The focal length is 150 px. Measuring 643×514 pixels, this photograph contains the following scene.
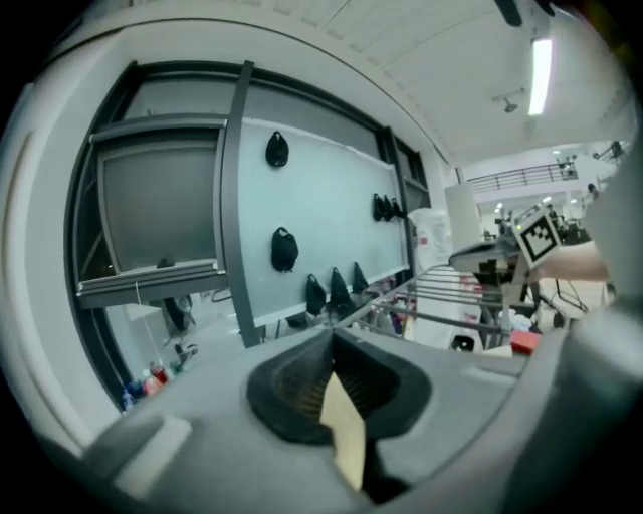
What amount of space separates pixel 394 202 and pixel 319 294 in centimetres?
126.0

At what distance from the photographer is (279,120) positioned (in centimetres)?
88.6

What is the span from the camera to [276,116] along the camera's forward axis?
0.871 meters

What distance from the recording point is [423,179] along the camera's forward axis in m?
2.037

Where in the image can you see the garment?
(347,432)

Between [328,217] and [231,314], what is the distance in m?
0.847

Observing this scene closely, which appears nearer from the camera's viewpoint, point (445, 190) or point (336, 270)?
point (336, 270)

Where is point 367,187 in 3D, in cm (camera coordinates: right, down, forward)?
(35.4, -60.9, 130.0)

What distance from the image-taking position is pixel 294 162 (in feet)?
2.934

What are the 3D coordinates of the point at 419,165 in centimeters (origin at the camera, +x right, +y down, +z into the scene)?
(147.0, -143.6, 203.1)

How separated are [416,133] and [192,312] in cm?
290.4

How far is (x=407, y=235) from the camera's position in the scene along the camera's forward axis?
1573 millimetres

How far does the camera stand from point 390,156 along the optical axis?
5.080 feet

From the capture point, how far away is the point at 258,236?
76.9 centimetres

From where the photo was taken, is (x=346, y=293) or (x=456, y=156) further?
(x=456, y=156)

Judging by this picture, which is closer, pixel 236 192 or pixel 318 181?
pixel 236 192

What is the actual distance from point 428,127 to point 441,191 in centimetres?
99.7

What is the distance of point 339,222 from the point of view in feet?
3.588
